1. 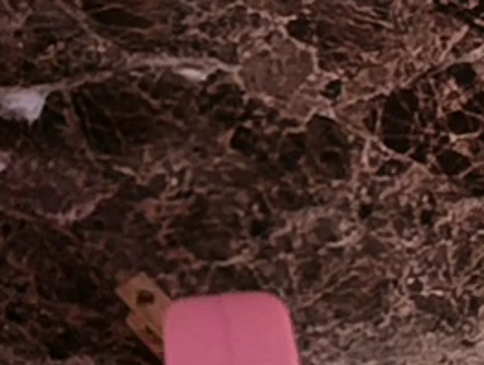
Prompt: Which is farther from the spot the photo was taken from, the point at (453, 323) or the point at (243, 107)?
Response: The point at (453, 323).

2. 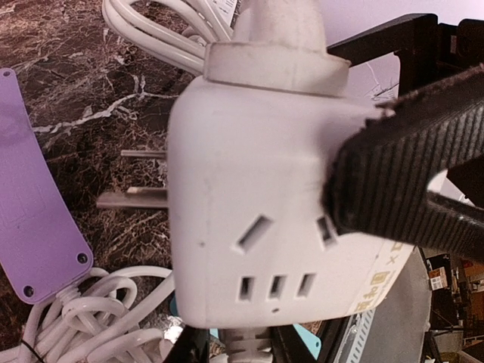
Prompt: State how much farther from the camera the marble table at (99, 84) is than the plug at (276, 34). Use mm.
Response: Approx. 164 mm.

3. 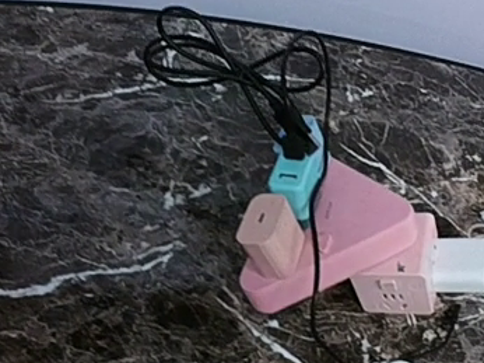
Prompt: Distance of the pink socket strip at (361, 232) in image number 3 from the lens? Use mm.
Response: Approx. 326 mm.

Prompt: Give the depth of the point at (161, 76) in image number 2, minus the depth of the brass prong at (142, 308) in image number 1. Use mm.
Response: 132 mm.

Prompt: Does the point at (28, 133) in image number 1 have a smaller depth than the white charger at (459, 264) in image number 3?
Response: Yes.

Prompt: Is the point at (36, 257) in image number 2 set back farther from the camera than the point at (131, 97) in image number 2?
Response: No.

